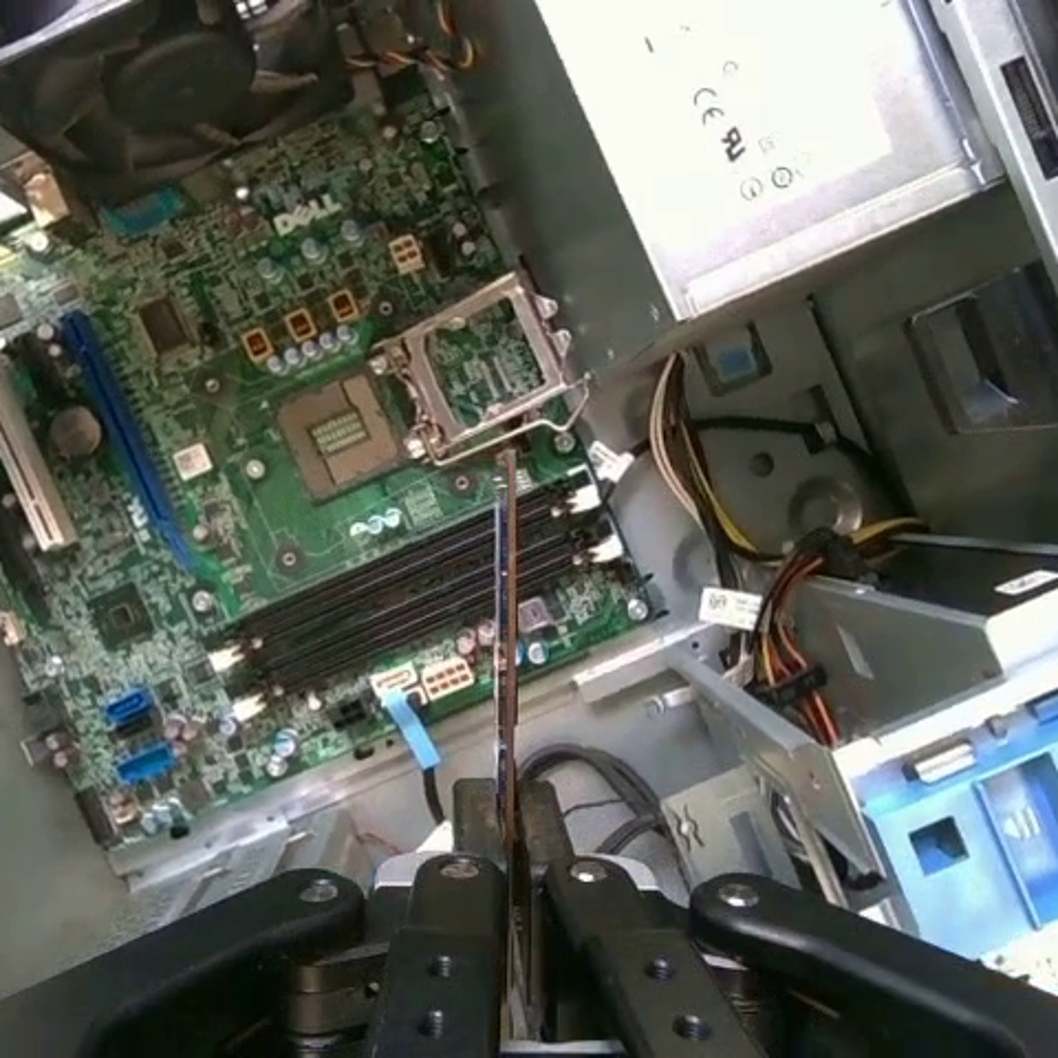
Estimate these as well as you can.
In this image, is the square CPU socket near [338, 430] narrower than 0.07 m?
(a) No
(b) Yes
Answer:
(b)
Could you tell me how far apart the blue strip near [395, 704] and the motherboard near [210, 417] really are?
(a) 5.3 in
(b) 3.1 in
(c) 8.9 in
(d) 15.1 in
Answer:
(a)
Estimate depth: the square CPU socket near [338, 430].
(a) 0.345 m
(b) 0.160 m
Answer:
(a)
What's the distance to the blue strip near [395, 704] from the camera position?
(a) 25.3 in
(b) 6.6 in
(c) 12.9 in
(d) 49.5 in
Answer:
(c)
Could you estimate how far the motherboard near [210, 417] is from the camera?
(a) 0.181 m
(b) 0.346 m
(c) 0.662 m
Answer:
(b)
